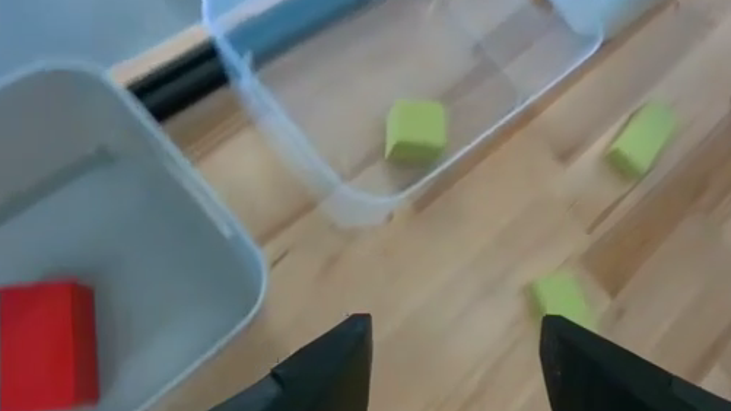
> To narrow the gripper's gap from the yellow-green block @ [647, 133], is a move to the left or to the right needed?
Right
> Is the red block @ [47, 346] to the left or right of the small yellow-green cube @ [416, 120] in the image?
Left
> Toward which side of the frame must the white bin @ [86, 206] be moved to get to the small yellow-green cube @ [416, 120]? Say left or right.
Right
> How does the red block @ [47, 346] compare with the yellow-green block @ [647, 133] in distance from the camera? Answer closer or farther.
Closer
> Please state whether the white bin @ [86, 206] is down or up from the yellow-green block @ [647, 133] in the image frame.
Down
